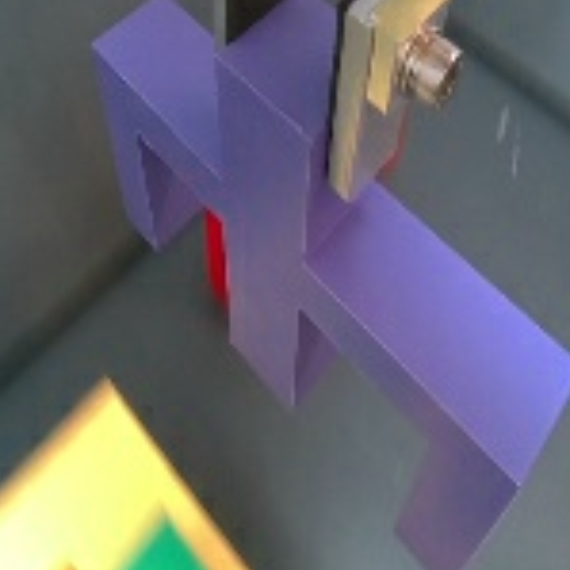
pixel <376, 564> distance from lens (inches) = 11.9
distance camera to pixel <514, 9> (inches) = 17.8
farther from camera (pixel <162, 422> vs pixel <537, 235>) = pixel <537, 235>
